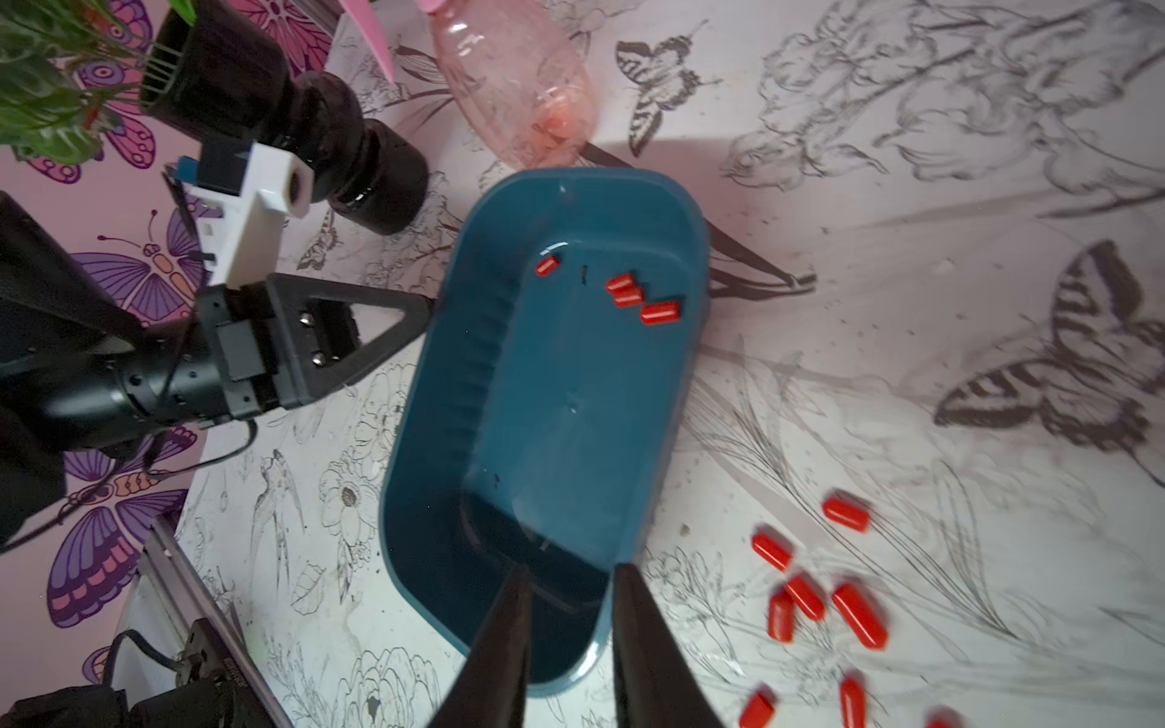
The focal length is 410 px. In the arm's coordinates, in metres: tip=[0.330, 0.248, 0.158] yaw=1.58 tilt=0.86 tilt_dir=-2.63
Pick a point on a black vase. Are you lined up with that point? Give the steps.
Black vase: pixel (232, 94)
Spot straight below the gripper: (710, 526)
Error right in the image ≈ -0.257 m
Error up in the image ≈ 0.252 m
Image right, in the arm's axes = (cos(yaw), sin(yaw)) = (cos(1.58), sin(1.58)) = (-0.009, 1.000)
Image up, in the arm's axes = (-sin(yaw), cos(yaw)) = (-1.000, -0.009)
Move = error right × image right + error up × image up = -0.257 × (-0.009, 1.000) + 0.252 × (-1.000, -0.009) = (-0.250, -0.259) m
New position = tip + move = (0.330, 0.248) + (-0.250, -0.259) = (0.080, -0.011) m
Length of the move = √((-0.250)² + (-0.259)²) = 0.360 m
Lined up (within 0.02 m)? 0.360 ≥ 0.02, so no
